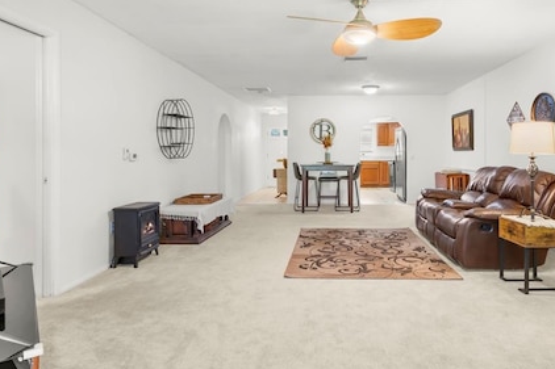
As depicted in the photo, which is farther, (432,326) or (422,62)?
(422,62)

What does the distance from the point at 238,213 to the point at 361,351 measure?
5316 millimetres

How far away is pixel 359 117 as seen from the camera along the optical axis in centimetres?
831

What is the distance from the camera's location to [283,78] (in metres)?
6.49

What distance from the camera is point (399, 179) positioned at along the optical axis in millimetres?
9134

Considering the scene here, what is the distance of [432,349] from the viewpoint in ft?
7.23

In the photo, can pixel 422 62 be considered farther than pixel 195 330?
Yes

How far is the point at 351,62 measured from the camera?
17.3ft

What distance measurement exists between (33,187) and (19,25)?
122cm

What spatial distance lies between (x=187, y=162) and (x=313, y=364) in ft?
14.5

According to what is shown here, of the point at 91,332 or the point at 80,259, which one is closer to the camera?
the point at 91,332

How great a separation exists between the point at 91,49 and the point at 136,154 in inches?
48.5

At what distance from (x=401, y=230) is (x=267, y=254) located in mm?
2099

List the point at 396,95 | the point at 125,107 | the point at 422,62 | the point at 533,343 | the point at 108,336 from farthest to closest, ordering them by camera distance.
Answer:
the point at 396,95
the point at 422,62
the point at 125,107
the point at 108,336
the point at 533,343

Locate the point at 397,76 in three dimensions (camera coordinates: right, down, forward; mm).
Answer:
(2015, -1801, 6162)

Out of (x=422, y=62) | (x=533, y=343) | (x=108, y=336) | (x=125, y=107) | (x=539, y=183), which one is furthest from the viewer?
(x=422, y=62)

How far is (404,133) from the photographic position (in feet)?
27.7

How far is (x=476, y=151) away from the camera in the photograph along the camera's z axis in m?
6.46

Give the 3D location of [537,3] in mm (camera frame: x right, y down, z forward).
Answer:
(2209, -1541, 2947)

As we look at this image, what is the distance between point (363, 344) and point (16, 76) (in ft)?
10.4

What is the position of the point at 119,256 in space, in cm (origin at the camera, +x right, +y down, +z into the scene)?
(-151, 68, 411)

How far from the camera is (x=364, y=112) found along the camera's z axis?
327 inches

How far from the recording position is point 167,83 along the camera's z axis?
17.4 ft
